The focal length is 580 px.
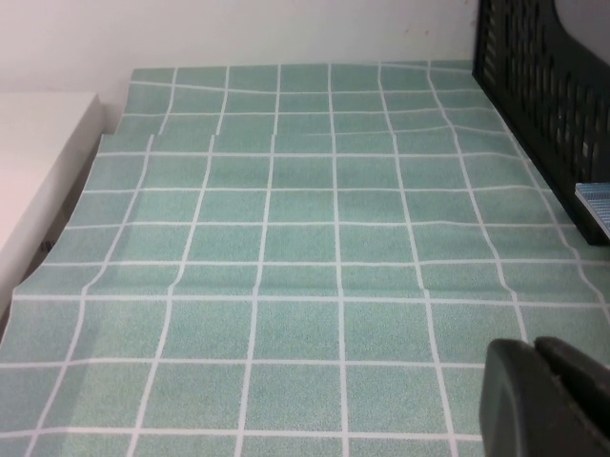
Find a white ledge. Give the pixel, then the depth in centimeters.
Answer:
[38, 162], 46.1 centimeters

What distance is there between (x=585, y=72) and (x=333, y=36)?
270 mm

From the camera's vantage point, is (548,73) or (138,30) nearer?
(548,73)

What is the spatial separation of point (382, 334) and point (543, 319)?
0.090 meters

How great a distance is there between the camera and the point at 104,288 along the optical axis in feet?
1.146

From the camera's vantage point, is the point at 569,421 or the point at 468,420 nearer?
the point at 569,421

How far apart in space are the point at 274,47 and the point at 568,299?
0.375 meters

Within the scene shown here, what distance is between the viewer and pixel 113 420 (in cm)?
28.1

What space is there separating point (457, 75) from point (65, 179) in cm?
38.0

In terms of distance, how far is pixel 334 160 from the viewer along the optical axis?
18.19 inches

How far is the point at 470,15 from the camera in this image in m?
0.566

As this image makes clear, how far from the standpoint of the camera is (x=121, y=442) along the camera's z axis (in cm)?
27.2

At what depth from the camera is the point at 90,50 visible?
566 mm

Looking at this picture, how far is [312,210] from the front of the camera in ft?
1.352

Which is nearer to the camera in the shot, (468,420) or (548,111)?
(468,420)

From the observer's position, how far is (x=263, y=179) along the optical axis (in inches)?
17.45

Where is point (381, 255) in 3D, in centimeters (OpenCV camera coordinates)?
(4.8, 1.3, 37.2)

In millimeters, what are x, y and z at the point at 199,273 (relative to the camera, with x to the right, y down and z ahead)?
(-67, 24, 361)
